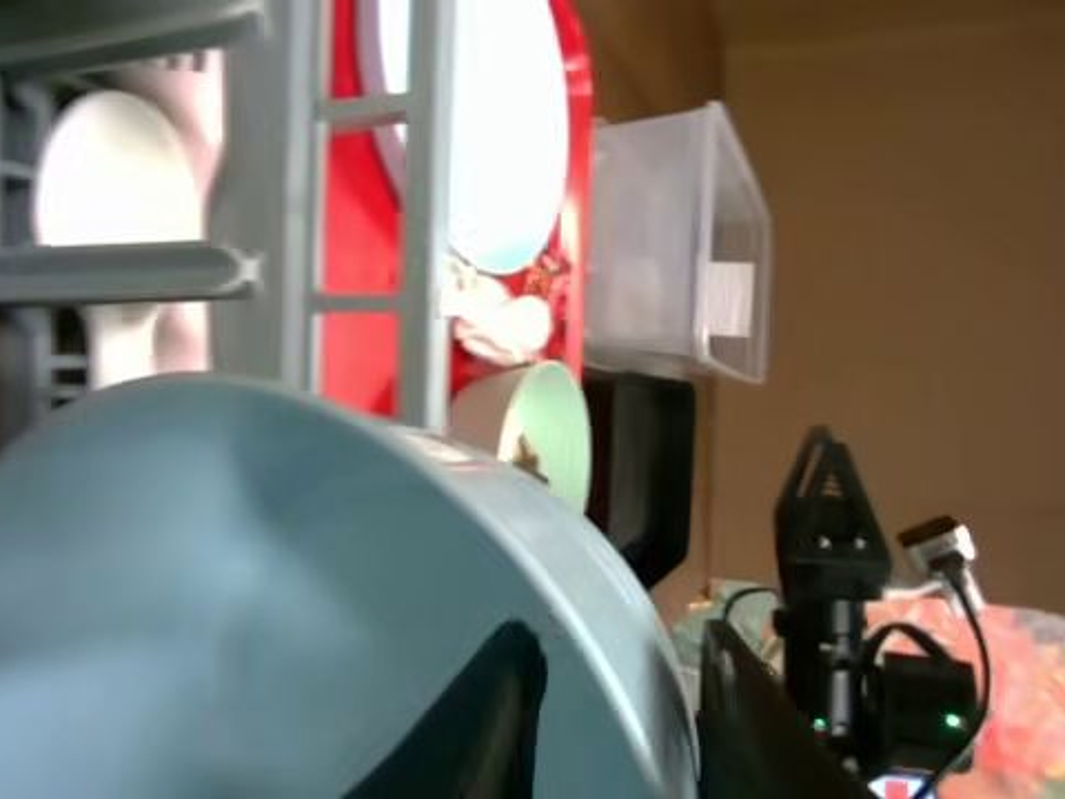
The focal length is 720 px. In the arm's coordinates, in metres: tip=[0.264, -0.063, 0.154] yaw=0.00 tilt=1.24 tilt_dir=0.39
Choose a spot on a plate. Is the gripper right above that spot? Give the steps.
Plate: at (242, 600)
Spot straight below the gripper: (67, 558)
Error right in the picture ≈ 0.023 m
Error up in the picture ≈ -0.014 m
Picture right, in the arm's axes = (cos(yaw), sin(yaw)) = (cos(0.00), sin(0.00)) = (1.000, 0.000)
Picture up, in the arm's axes = (-sin(yaw), cos(yaw)) = (0.000, 1.000)
Move = error right * picture right + error up * picture up = 0.023 * (1.000, 0.000) + (-0.014) * (0.000, 1.000) = (0.023, -0.014) m
Target = tip + move = (0.264, -0.063) + (0.023, -0.014) = (0.287, -0.077) m
Distance to move = sqrt(0.023^2 + (-0.014)^2) = 0.027 m
Lined up (within 0.02 m)? 0.027 >= 0.02, so no
